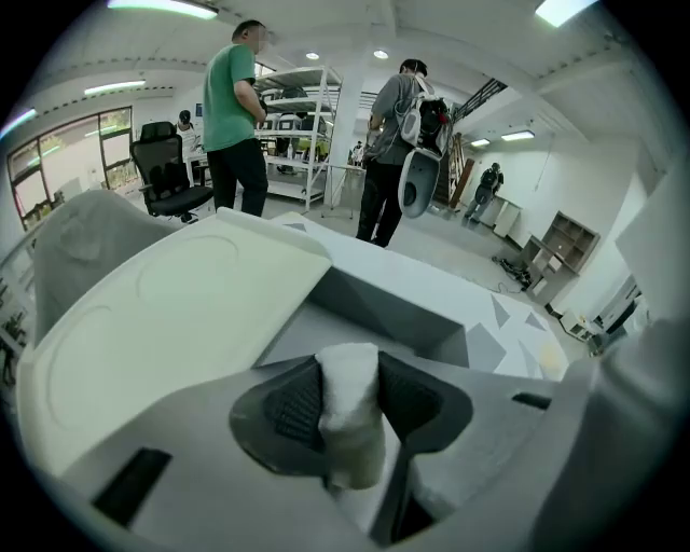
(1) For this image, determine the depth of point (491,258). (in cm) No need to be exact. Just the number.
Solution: 228
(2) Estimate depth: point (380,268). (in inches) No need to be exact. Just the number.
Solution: 9
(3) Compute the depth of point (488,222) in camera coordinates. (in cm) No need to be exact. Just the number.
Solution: 311
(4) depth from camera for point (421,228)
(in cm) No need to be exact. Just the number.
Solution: 250
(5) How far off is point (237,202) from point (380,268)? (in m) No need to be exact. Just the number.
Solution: 2.76
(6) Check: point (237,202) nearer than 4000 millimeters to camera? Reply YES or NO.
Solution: YES
